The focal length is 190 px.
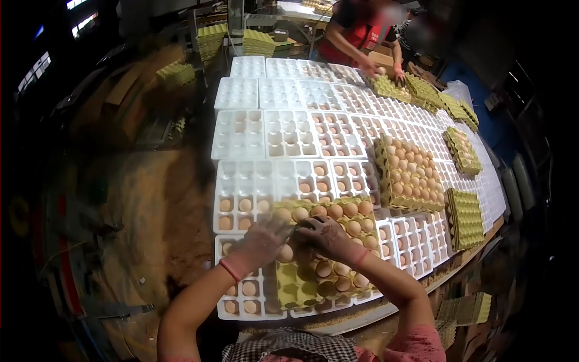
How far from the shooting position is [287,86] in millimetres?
819

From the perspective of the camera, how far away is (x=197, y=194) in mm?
1441

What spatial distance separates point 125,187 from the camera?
136.0cm

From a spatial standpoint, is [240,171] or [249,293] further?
[240,171]

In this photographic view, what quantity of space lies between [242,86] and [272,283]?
2.654 feet

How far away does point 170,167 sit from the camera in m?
1.53

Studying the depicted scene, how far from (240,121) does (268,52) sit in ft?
2.42

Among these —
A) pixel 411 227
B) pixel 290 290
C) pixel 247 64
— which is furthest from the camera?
pixel 247 64

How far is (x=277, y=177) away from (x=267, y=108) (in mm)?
326

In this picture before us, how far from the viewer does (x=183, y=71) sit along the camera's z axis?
1.27 meters

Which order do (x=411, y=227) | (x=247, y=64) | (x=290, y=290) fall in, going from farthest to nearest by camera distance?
(x=247, y=64), (x=411, y=227), (x=290, y=290)

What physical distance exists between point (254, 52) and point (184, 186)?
1.22 meters

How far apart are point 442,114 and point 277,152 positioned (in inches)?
55.54

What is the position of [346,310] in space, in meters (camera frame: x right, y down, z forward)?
(0.250, 0.505, 0.544)

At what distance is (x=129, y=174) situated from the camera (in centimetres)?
145.2

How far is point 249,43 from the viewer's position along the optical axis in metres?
0.95

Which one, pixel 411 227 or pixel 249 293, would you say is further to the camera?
pixel 411 227

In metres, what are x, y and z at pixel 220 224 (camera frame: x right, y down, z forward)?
(-0.182, 0.139, 0.517)

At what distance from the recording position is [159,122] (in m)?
1.54

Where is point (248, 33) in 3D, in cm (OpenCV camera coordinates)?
(-23.0, -100.4, 98.4)

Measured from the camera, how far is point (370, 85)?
91.6cm

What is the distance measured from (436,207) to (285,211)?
0.57m
